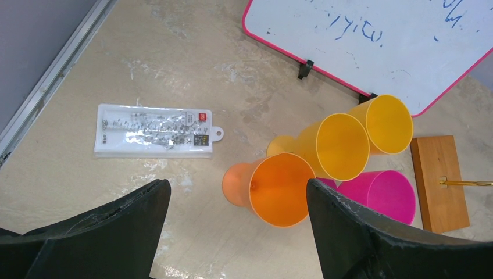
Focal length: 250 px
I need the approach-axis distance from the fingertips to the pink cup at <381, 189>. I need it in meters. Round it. 0.12 meters
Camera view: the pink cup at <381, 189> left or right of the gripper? right
